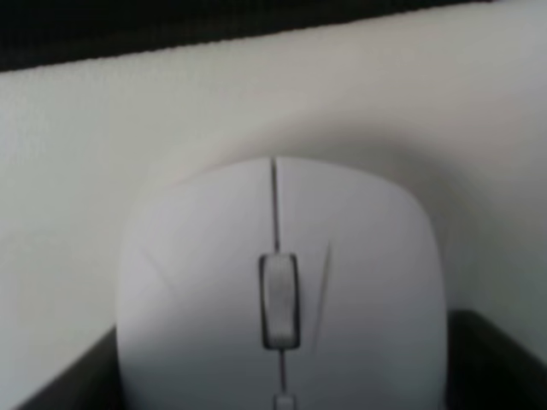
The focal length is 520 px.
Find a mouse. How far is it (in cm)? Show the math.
Position in the image: (279, 282)
Edges: (118, 283), (443, 283)
Size in pixels = 443 − 118 = 325 px
Actual size ≈ 5.7 cm
Distance = focal length × actual size ÷ size in pixels = 520 × 5.7 ÷ 325 = 9.1 cm
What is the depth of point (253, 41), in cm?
9.4
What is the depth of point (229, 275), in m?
0.087
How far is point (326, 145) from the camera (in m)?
0.103
